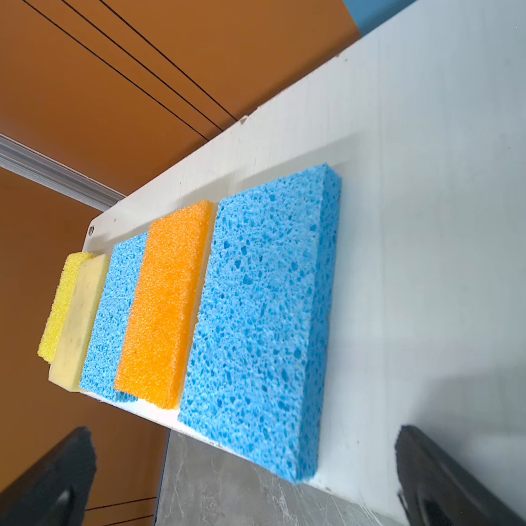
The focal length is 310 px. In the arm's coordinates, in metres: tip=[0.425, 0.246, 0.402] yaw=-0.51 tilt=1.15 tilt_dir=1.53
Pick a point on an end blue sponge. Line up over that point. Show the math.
End blue sponge: pixel (262, 323)
Where the gripper would land: (294, 440)
Error right in the picture ≈ -0.012 m
Error up in the picture ≈ 0.042 m
Picture right, in the arm's axes = (cos(yaw), sin(yaw)) = (cos(-0.51), sin(-0.51)) = (0.873, -0.488)
Picture up, in the arm's axes = (-sin(yaw), cos(yaw)) = (0.488, 0.873)
Move = error right · picture right + error up · picture up = -0.012 · (0.873, -0.488) + 0.042 · (0.488, 0.873) = (0.010, 0.043) m
Goal = tip + move = (0.425, 0.246) + (0.010, 0.043) = (0.435, 0.289) m
Distance to move = √(0.010² + 0.043²) = 0.044 m
Lined up before moving (within 0.02 m)? 0.044 ≥ 0.02, so no
